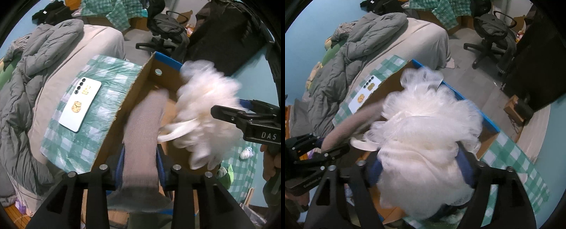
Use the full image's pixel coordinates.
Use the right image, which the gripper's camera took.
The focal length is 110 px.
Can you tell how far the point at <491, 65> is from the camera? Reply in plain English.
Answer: The point at <491, 65> lies at roughly 1000 mm from the camera.
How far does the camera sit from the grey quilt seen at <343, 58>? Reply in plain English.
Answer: Looking through the camera, the grey quilt seen at <343, 58> is about 640 mm away.
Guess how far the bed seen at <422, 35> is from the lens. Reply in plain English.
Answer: Relative to the camera, the bed seen at <422, 35> sits at a depth of 732 mm.
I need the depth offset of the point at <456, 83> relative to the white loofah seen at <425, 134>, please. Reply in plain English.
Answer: Subtracting the depth of the white loofah seen at <425, 134> from that of the point at <456, 83> gives 936 mm.
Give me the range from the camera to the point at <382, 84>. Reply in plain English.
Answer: In this image, the depth of the point at <382, 84> is roughly 210 mm.
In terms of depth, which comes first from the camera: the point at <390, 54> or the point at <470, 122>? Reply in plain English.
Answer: From the camera's viewpoint, the closer of the point at <390, 54> and the point at <470, 122> is the point at <470, 122>.
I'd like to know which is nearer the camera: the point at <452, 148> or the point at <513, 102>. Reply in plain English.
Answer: Between the point at <452, 148> and the point at <513, 102>, the one closer to the camera is the point at <452, 148>.
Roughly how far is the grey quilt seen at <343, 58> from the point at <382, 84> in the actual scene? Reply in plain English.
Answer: A string stretched from the grey quilt seen at <343, 58> to the point at <382, 84> would measure 820 mm.
